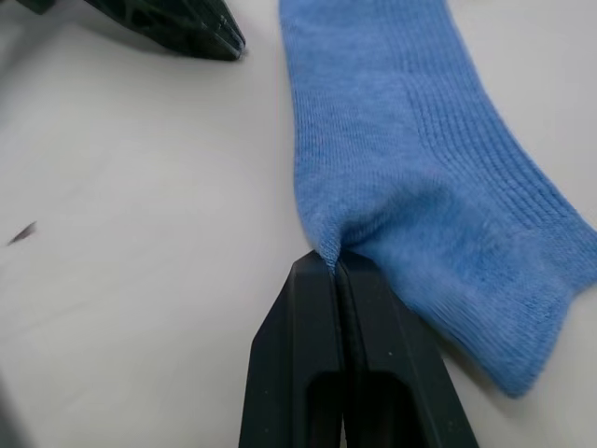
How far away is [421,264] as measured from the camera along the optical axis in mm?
87

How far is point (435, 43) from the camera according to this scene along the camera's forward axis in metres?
0.136

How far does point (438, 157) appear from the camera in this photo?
109 millimetres

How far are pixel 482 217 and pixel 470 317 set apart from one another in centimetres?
3.1

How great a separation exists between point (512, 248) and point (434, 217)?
2.1cm

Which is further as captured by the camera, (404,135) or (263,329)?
(404,135)

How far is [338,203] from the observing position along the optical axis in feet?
0.304

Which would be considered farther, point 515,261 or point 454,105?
point 454,105

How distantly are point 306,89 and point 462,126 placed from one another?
0.053m

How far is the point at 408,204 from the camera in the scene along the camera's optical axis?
0.096 m

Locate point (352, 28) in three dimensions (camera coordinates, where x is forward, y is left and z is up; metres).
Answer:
(0.140, -0.021, 0.075)

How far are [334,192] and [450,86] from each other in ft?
0.214

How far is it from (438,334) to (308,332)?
0.114 feet

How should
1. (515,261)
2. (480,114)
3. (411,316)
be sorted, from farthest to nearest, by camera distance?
(480,114), (515,261), (411,316)

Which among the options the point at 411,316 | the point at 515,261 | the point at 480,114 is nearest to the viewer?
the point at 411,316

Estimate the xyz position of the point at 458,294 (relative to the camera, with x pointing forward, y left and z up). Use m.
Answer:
(0.081, -0.036, -0.016)

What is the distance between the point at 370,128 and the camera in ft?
0.378

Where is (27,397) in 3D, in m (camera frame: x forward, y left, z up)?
(0.092, 0.069, -0.045)

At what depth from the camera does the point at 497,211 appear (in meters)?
0.098

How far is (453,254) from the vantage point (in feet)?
0.297

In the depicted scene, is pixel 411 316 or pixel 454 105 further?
pixel 454 105

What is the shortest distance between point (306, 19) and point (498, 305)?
123mm

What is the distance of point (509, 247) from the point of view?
92 mm
